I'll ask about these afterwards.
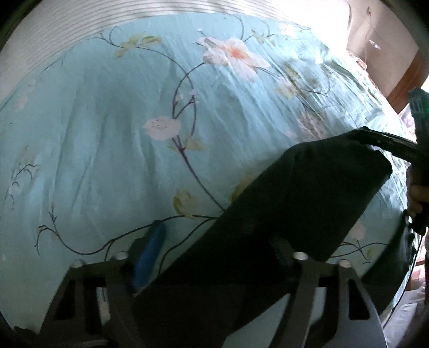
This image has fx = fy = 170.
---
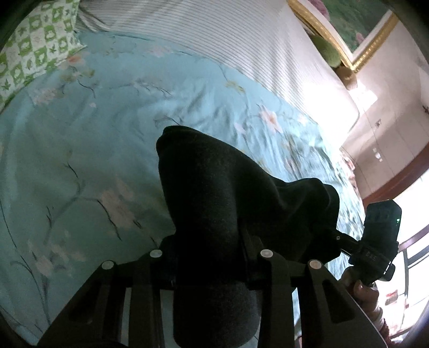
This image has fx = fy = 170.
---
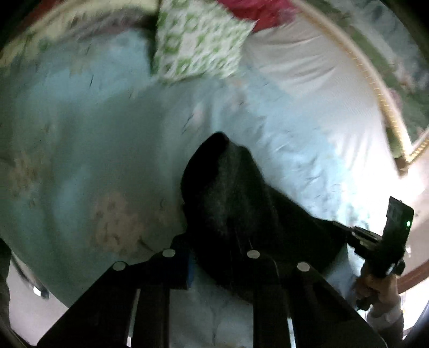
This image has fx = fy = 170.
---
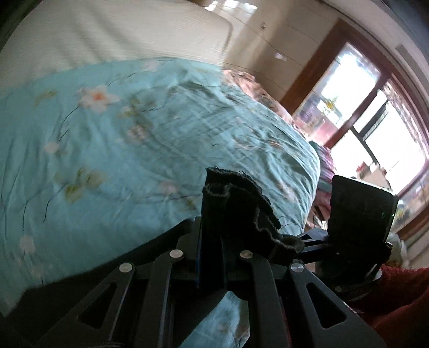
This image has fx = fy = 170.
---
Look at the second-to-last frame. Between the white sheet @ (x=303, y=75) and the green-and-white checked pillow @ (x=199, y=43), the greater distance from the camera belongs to the white sheet.
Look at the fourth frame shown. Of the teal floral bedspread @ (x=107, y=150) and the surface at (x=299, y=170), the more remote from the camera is the surface at (x=299, y=170).
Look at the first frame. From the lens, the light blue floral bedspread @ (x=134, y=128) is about 14.1 cm away.
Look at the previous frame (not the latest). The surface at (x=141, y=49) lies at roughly 22.7 cm from the camera.
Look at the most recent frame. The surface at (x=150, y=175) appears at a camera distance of 27.1 cm.
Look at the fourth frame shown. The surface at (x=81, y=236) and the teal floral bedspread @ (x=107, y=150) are 16.4 cm apart.
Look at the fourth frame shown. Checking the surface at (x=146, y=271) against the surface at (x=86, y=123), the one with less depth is the surface at (x=146, y=271).
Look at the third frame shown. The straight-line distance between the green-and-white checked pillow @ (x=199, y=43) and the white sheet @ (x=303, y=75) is 45.9 cm.
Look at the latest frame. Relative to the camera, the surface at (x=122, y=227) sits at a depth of 19.3 cm.
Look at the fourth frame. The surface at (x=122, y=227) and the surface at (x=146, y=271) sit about 15.3 cm from each other.
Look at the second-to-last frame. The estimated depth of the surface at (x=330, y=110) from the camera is 50.3 cm.
